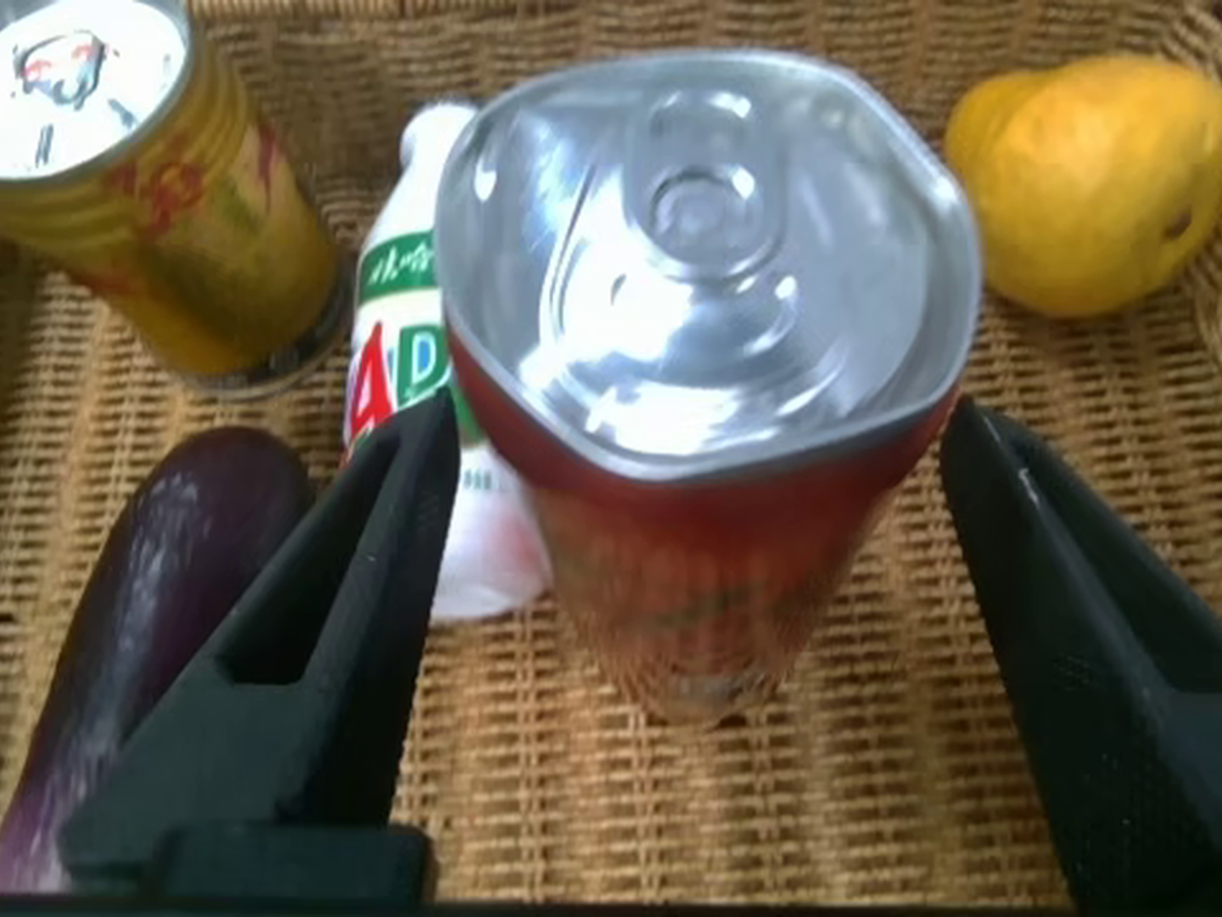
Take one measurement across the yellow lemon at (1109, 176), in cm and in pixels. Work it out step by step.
Actual size ≈ 6.1 cm
Edge pixels: (1072, 65), (1147, 290)
Size in pixels = √((1147 - 1072)² + (290 - 65)²) = 237 px
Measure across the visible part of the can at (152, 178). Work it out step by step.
Actual size ≈ 5.7 cm
Edge pixels: (56, 261), (247, 98)
Size in pixels = √((247 - 56)² + (261 - 98)²) = 251 px
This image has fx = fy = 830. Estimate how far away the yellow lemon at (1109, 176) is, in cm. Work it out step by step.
Depth = focal length · actual size / size in pixels = 830 · 6.1 / 237 = 21.4 cm
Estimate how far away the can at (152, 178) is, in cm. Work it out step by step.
Depth = focal length · actual size / size in pixels = 830 · 5.7 / 251 = 18.8 cm
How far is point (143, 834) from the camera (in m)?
0.065
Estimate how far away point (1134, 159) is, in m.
0.198
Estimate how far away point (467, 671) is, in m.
0.218
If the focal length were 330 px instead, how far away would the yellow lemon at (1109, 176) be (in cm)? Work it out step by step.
Depth = focal length · actual size / size in pixels = 330 · 6.1 / 237 = 8.5 cm
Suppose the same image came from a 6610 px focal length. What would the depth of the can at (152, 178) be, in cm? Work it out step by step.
Depth = focal length · actual size / size in pixels = 6610 · 5.7 / 251 = 150.1 cm
